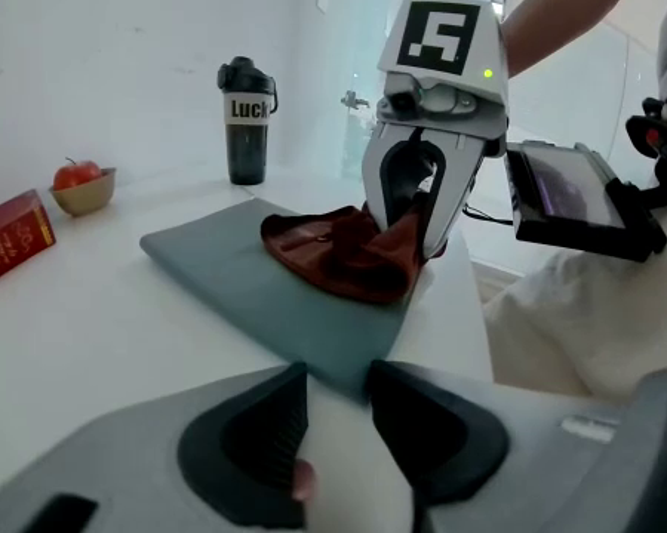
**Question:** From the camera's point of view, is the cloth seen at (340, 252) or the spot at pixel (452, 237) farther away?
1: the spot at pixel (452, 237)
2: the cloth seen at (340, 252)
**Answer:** 1

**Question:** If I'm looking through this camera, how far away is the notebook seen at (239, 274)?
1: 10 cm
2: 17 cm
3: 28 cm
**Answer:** 2

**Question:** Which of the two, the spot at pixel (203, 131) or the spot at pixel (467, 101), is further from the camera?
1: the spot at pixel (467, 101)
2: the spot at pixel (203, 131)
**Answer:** 2

